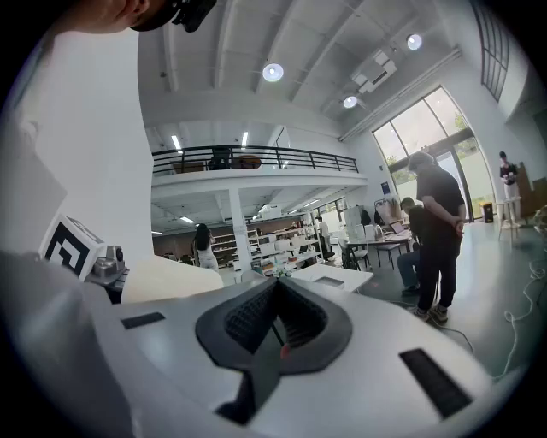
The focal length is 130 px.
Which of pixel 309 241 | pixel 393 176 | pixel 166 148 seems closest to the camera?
pixel 309 241

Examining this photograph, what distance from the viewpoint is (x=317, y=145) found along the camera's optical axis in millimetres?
4692

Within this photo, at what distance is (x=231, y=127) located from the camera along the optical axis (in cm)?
475.5

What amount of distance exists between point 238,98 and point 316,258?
5930mm

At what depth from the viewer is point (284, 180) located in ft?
11.215

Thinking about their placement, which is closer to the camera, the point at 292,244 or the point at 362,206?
the point at 292,244

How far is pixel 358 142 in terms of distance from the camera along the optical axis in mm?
4795

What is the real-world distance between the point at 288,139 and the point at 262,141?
218.7 cm

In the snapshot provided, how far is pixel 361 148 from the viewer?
4.752 m

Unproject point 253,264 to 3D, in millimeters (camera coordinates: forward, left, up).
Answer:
(2714, 521, -1075)

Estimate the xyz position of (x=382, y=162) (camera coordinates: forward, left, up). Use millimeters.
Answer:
(4026, -4122, 2105)

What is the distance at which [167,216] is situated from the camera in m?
3.910

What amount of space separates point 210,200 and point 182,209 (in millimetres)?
1355

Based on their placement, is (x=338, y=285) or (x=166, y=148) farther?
(x=166, y=148)

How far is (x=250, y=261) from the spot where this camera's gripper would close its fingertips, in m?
2.911

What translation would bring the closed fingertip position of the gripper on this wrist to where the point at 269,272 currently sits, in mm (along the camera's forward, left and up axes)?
(2684, 163, -1231)

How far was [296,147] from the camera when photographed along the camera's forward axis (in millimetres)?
4340

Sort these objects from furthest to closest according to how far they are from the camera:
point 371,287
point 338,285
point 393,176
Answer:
point 393,176
point 371,287
point 338,285

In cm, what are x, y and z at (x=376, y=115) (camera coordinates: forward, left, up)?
(354.1, -388.7, 391.4)

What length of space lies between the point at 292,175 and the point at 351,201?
3.804 metres

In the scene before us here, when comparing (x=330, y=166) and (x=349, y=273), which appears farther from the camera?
(x=330, y=166)

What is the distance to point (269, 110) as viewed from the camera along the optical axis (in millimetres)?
3956

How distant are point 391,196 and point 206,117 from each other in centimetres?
693.6

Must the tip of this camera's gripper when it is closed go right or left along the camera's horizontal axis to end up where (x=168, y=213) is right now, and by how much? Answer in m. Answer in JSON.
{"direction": "left", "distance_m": 3.958}

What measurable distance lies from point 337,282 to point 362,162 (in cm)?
592.5

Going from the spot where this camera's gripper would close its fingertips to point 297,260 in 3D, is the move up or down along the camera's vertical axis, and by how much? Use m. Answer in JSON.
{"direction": "down", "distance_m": 1.123}

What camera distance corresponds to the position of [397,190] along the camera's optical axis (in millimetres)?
3784
